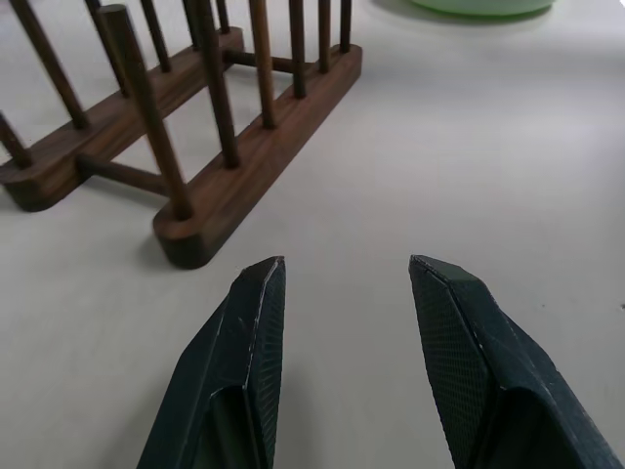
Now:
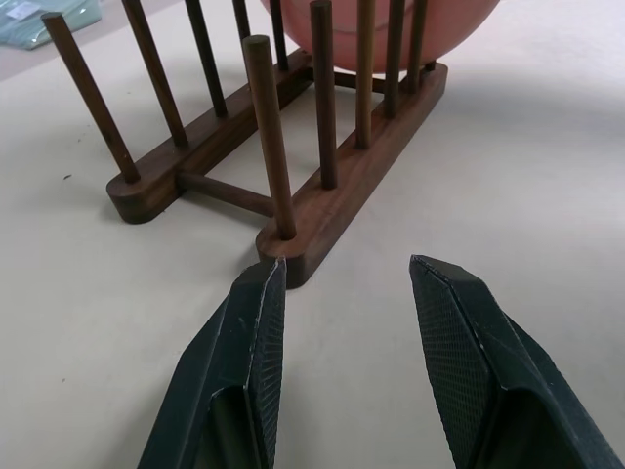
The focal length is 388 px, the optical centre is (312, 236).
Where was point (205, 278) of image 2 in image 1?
[104, 264]
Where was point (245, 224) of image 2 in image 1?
[149, 207]
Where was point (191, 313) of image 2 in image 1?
[87, 299]
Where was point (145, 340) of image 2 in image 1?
[35, 331]
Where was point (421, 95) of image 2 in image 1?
[333, 74]
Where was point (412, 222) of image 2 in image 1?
[319, 199]
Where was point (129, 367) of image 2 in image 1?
[14, 360]
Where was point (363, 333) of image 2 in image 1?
hidden
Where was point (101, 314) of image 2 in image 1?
out of view
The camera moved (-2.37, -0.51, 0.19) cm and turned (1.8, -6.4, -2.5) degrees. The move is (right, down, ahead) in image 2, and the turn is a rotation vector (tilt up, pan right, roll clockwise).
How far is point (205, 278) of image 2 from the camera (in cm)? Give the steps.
In image 1: (104, 264)
Lens distortion: small
With the camera's turn undone = (104, 264) rotated by (-1.8, 6.4, 2.5) degrees = (155, 267)
Shift in x = 155 - 205 = -50 px
Pixels from centre = 155 - 312 = -157 px
Depth = (focal length * move right - pixels from centre * move ahead) / shift = (388 * (-2.37) - (-157) * 0.19) / (-50) = (-919.56 - (-29.83)) / (-50) = -889.73 / (-50) = 17.8 cm
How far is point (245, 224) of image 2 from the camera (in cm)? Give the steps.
In image 1: (149, 207)
Lens distortion: small
With the camera's turn undone = (149, 207) rotated by (-1.8, 6.4, 2.5) degrees = (199, 214)
Shift in x = 199 - 245 = -46 px
Pixels from centre = 199 - 312 = -113 px
Depth = (focal length * move right - pixels from centre * move ahead) / shift = (388 * (-2.37) - (-113) * 0.19) / (-46) = (-919.56 - (-21.47)) / (-46) = -898.09 / (-46) = 19.5 cm
